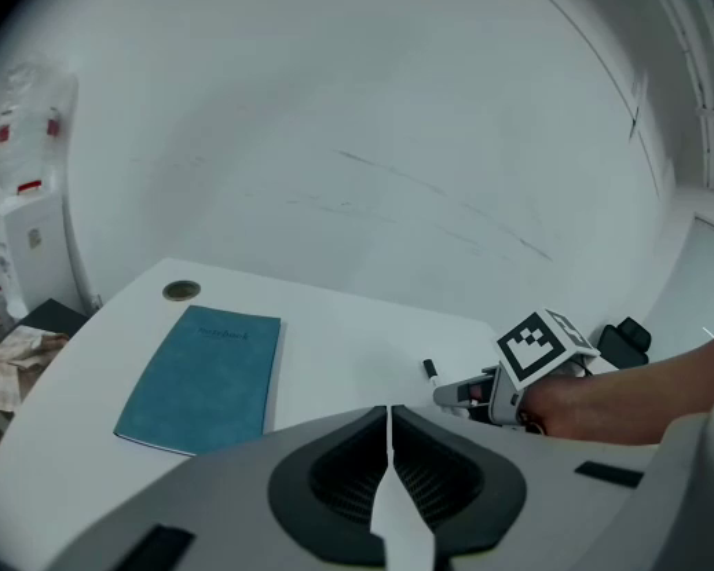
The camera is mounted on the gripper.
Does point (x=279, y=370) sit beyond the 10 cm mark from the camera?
yes

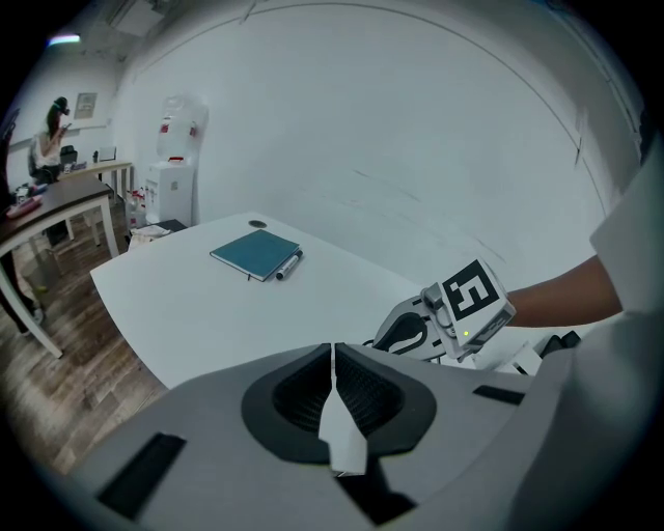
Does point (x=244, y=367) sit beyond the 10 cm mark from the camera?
no

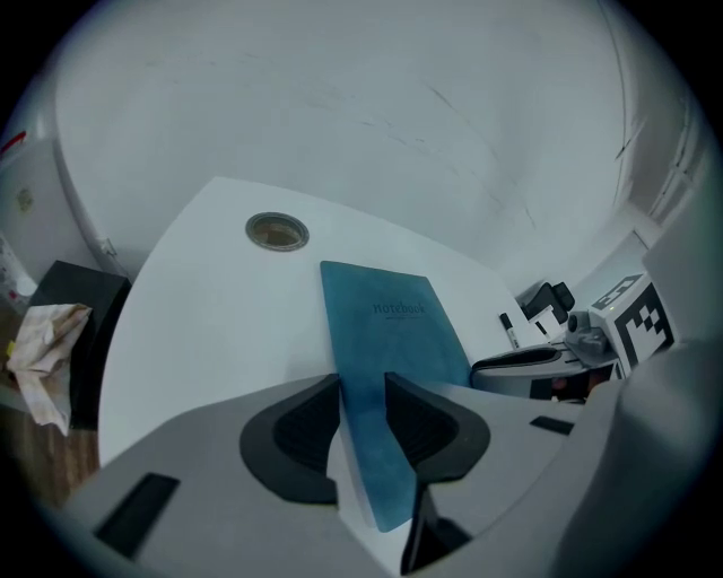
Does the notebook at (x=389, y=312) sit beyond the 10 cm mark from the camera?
yes

